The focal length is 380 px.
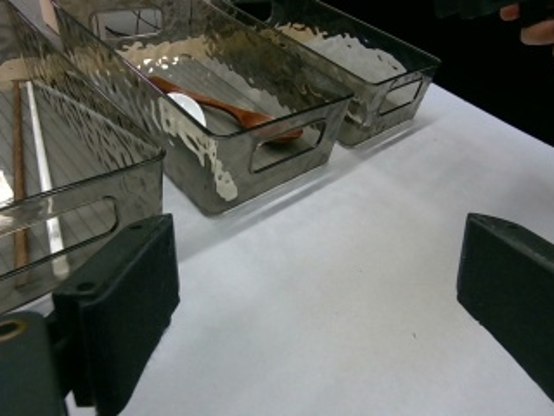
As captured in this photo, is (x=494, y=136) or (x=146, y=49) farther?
(x=494, y=136)

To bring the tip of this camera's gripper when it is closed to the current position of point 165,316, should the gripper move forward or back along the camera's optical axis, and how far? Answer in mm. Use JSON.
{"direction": "back", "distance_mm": 19}

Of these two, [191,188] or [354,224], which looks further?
[354,224]

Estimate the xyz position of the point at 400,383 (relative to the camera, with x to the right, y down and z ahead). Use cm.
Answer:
(7.7, 10.9, 22.8)

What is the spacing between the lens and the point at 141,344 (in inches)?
3.16

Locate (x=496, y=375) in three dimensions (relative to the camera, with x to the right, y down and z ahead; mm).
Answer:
(146, 111, 244)

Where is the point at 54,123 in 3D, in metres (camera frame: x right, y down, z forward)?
(-0.197, -0.075, 0.338)

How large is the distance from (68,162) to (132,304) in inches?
10.88

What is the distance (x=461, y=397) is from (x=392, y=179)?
0.213 m

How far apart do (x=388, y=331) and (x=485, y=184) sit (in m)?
0.247

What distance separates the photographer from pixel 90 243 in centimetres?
22.6

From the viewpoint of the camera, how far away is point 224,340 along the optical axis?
8.97 inches

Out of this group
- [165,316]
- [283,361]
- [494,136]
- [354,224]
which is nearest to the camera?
[165,316]

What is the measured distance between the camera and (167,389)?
0.203 meters

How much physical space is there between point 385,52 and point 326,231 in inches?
11.80

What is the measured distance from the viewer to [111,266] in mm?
75

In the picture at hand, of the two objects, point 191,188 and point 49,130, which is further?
point 49,130

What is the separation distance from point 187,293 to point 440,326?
0.178 meters

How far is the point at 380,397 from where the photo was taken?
0.220 metres

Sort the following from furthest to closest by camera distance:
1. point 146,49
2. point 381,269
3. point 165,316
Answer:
point 146,49 > point 381,269 > point 165,316

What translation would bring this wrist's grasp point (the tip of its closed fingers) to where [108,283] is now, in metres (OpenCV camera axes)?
(-0.044, 0.006, -0.044)

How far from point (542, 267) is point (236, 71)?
42.3cm

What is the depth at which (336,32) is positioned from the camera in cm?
52.6

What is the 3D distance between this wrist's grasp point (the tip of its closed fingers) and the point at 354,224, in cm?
21.7

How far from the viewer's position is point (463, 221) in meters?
0.355

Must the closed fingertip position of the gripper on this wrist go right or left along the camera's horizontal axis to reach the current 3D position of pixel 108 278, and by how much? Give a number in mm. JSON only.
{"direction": "left", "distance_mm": 45}

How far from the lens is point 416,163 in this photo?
0.412 metres
